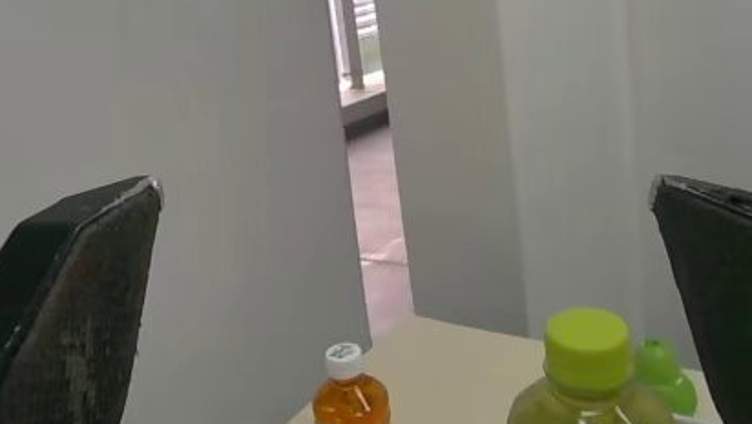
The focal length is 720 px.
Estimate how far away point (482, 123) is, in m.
0.890
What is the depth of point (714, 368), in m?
0.088
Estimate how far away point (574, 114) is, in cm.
93.8
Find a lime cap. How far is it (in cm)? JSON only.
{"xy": [592, 370], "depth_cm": 27.8}
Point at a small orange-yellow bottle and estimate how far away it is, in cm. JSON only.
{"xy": [353, 412], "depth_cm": 51.8}
